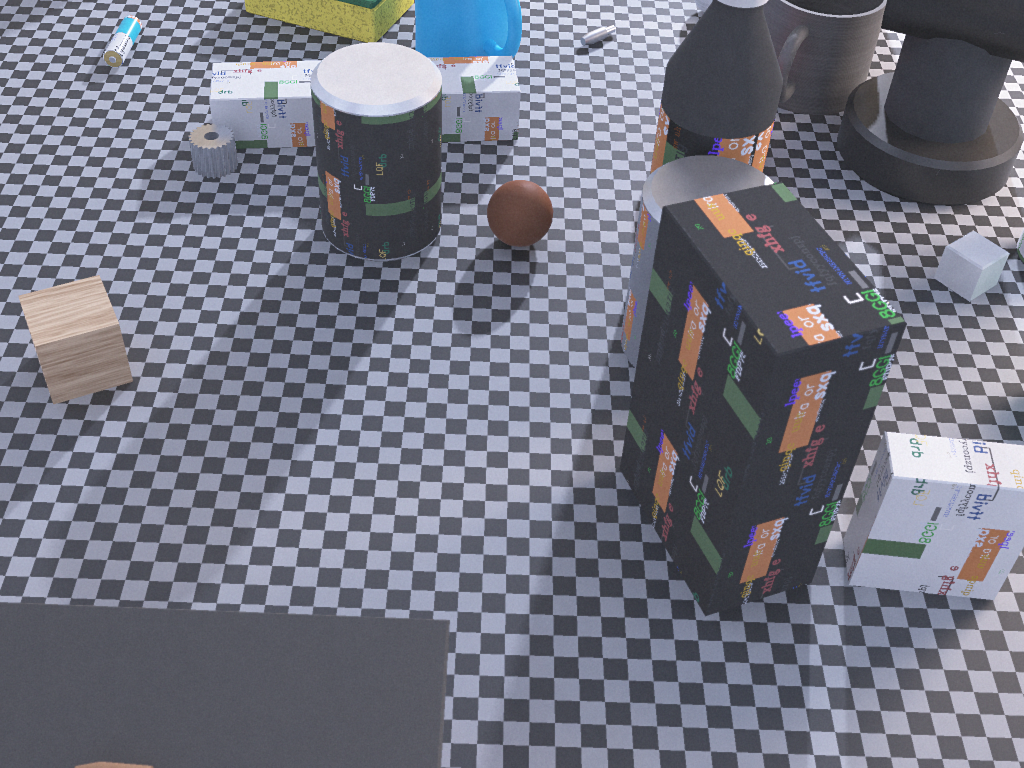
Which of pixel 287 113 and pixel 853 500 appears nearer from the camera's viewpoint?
pixel 853 500

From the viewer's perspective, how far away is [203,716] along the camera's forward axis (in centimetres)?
39.8

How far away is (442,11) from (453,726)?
52.9 centimetres

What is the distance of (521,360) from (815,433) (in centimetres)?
22.7

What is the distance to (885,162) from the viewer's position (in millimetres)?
806

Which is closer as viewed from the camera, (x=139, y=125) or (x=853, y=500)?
(x=853, y=500)

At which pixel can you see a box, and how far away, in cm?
[938, 517], 55.4 cm

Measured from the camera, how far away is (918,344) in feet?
2.360

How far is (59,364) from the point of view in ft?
2.098

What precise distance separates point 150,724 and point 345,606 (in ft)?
0.600

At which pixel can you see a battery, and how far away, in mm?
(122, 41), 889 mm

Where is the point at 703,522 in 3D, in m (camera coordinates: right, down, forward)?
(0.086, 0.062, 0.555)

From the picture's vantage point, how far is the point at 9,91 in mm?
861

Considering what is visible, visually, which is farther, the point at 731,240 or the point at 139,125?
the point at 139,125

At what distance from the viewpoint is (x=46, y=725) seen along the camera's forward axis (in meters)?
0.393

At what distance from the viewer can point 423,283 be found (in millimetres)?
738

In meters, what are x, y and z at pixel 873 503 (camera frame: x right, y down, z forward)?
(0.165, 0.055, 0.565)

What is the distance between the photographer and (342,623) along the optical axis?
42.5cm

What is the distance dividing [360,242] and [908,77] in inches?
14.49
